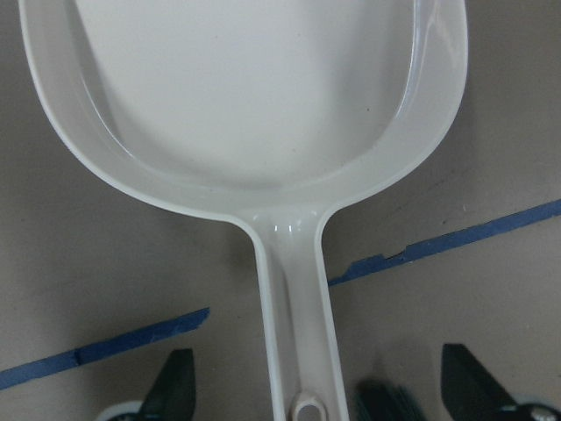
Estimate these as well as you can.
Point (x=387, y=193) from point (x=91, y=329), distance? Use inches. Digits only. 7.6
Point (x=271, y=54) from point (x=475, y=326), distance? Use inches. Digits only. 8.4
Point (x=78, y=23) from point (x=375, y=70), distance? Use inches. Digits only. 6.8
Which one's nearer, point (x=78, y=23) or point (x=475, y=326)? point (x=78, y=23)
